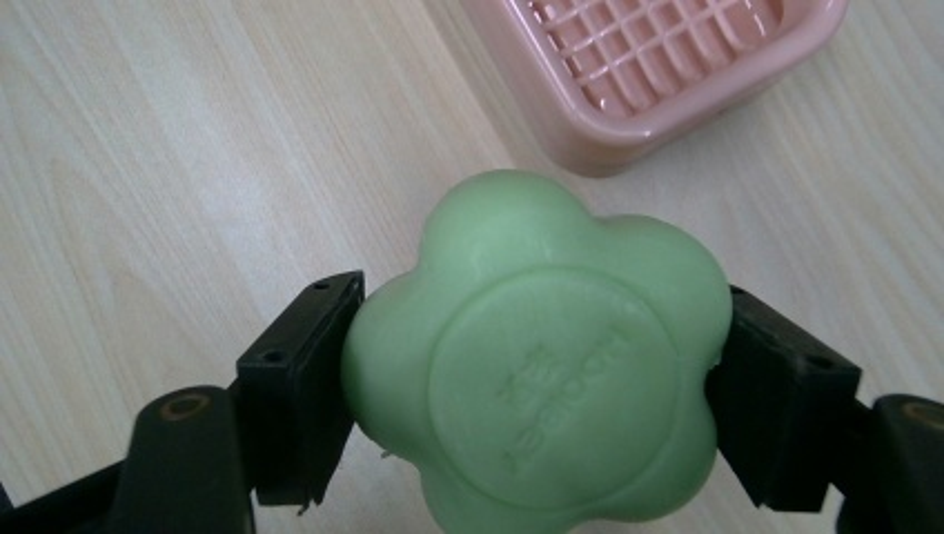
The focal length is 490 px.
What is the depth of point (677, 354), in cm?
7.2
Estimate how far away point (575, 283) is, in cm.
6.8
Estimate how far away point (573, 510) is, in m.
0.073
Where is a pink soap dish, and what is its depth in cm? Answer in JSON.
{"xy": [624, 70], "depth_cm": 14.2}
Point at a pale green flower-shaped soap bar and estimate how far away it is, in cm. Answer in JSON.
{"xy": [533, 350], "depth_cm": 6.9}
